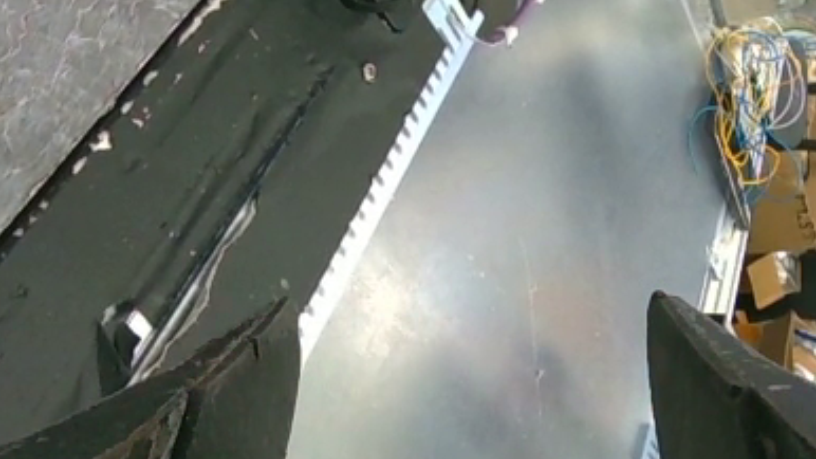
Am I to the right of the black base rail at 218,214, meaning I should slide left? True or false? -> true
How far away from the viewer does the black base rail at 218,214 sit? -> 32.1 centimeters
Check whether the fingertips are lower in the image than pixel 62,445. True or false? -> false
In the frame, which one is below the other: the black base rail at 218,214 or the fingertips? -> the fingertips
